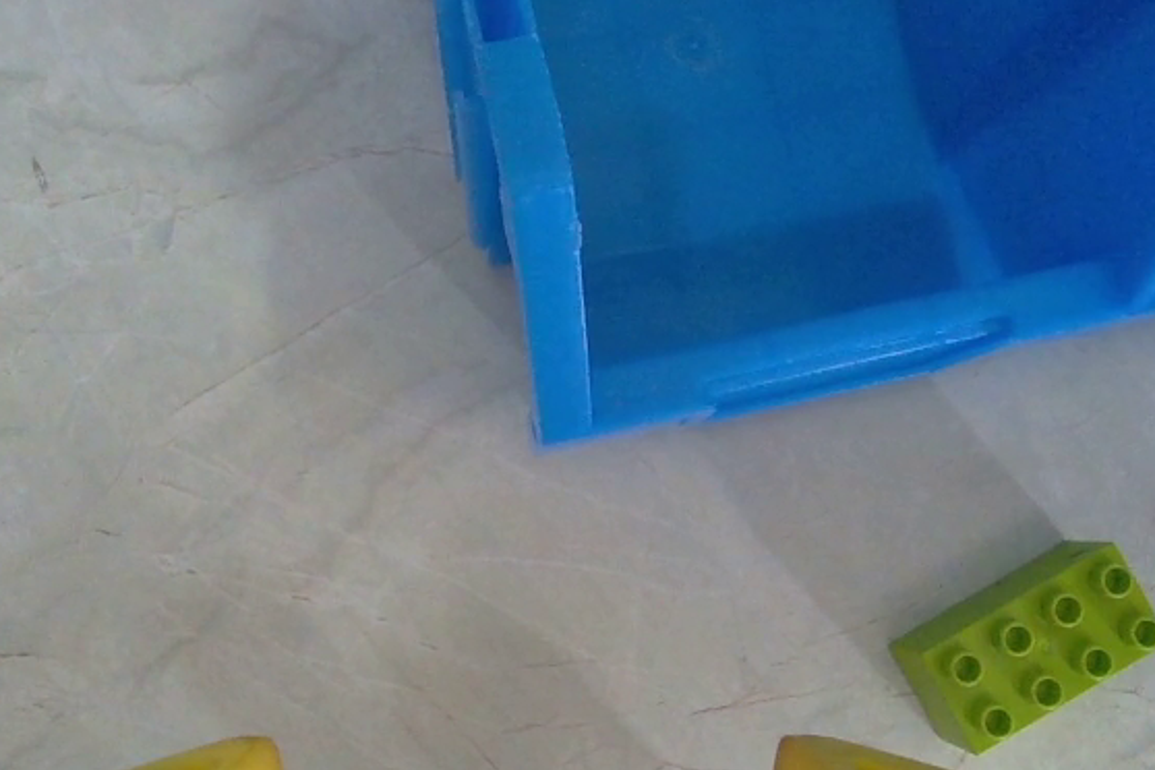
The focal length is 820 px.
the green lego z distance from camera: 21 cm
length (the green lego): 6 cm
